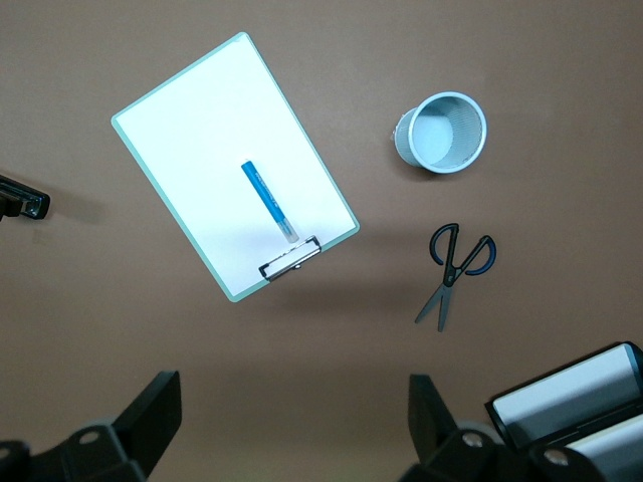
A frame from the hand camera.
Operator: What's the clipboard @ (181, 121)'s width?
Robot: Around 22.2 cm
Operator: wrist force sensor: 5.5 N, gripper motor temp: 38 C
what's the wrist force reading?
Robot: 5.5 N
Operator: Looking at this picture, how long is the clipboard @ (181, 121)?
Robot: Around 31.3 cm
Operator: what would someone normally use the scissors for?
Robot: They're used for cutting things like paper or tape.
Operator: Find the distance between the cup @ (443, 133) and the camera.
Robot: Around 52.8 cm
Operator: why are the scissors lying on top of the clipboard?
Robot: They aren't, they're on the table beside it.
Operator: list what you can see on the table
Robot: There's a clipboard with a pen or marker on it, a mesh cup, a pair of scissors, a black-framed object with pale panels at the lower right, and a black object at the left edge.
